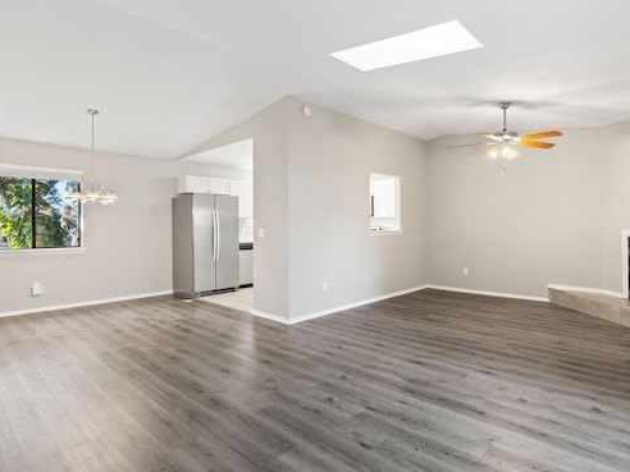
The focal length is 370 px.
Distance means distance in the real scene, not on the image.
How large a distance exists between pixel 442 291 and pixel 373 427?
5285 millimetres

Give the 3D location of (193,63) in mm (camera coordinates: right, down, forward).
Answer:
(-1324, -1892, 3982)

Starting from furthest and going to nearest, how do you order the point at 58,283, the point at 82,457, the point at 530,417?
the point at 58,283
the point at 530,417
the point at 82,457

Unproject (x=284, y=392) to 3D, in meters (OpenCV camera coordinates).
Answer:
(-0.24, 1.22, 2.88)

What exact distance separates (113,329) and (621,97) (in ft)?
22.5

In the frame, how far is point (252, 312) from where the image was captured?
5395 millimetres

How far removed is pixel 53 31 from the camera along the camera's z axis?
10.7ft

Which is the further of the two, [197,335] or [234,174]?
[234,174]

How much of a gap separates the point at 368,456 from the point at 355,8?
3082 mm

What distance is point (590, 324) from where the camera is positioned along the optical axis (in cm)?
481

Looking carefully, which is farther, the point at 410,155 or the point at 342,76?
the point at 410,155

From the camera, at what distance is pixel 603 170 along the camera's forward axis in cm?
571

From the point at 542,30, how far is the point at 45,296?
716 centimetres

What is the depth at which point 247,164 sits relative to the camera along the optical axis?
7.65 metres

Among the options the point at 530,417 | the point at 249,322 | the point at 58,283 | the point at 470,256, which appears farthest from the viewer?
the point at 470,256

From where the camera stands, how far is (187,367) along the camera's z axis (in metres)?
3.39

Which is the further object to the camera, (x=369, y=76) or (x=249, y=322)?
(x=249, y=322)

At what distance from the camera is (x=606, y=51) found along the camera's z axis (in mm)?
3244

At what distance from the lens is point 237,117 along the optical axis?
543 centimetres

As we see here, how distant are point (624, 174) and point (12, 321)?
29.6ft

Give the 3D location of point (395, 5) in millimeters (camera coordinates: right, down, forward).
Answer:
(600, -1728, 2735)

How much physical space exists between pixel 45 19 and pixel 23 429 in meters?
3.21

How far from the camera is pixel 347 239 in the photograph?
570cm
